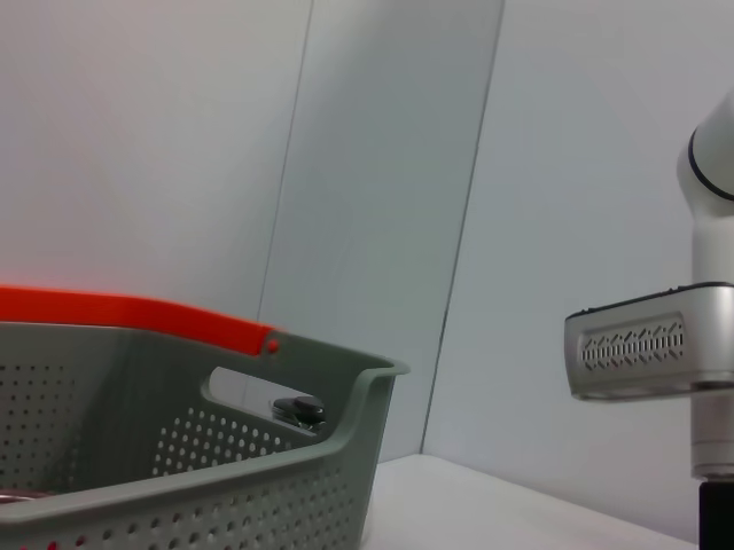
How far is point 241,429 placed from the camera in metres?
0.500

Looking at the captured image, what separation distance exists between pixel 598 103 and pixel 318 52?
1.366 ft

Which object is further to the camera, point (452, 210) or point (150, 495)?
point (452, 210)

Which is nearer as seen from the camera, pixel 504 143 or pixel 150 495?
pixel 150 495

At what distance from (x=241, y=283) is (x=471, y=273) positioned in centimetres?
42.7

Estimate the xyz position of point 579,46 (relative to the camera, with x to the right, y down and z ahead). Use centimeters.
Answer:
(28.8, -30.6, 92.3)

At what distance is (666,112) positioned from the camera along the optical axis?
0.867 meters

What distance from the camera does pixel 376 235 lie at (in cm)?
81.5

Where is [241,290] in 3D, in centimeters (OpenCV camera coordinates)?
(-11.1, 1.0, 65.1)

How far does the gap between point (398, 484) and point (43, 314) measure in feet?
1.630

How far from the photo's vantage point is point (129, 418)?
0.529 meters

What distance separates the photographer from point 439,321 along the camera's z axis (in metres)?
0.986

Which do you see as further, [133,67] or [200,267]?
[200,267]

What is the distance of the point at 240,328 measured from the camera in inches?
20.03

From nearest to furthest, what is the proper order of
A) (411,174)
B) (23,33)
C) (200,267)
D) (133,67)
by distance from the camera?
(23,33) < (133,67) < (200,267) < (411,174)

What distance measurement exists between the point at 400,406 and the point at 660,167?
1.461 feet

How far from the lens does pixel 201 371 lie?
0.521 metres

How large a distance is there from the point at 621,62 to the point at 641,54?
25 mm

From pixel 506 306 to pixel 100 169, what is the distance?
600mm

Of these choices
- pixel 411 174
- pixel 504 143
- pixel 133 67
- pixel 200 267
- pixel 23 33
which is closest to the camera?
pixel 23 33

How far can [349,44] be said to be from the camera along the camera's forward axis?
713 millimetres

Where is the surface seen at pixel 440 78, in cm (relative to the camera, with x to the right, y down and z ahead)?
(10.0, -25.0, 86.9)

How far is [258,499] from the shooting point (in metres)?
0.306
